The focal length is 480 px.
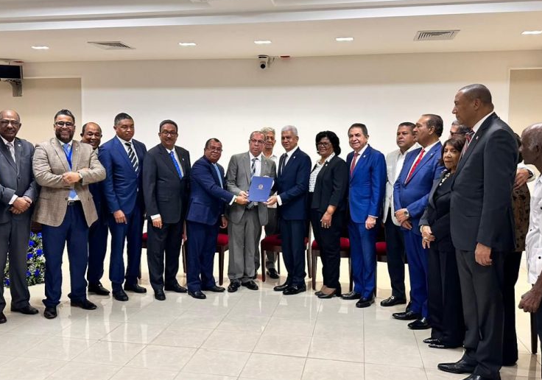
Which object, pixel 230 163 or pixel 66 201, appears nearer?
pixel 66 201

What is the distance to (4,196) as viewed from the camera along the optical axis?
3.71 m

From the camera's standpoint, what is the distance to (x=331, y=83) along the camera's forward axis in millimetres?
7394

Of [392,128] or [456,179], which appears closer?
[456,179]

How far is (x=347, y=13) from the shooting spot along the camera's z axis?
16.9 feet

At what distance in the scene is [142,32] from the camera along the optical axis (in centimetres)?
587

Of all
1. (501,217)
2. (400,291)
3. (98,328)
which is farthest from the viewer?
(400,291)

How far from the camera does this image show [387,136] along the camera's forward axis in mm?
7284

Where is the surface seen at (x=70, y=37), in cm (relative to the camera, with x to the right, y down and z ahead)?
(-257, -196, 615)

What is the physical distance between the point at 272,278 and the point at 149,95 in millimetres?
4001

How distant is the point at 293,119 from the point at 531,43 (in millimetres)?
3386

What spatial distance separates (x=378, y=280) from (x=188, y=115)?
4.07 metres

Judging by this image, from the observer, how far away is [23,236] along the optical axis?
3967mm

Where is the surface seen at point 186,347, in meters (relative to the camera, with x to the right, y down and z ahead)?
(-0.60, 1.13, 3.44)

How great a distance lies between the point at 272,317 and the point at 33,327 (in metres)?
1.93

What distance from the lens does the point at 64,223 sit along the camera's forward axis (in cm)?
404

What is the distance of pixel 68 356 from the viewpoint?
3.26 meters

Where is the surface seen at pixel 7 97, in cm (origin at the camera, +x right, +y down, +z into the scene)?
(-475, -167, 865)

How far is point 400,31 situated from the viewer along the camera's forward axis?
5.74 m

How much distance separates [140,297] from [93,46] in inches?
153

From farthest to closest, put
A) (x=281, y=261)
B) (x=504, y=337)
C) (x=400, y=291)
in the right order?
1. (x=281, y=261)
2. (x=400, y=291)
3. (x=504, y=337)

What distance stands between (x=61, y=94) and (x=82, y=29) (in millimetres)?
3202

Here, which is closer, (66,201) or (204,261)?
(66,201)
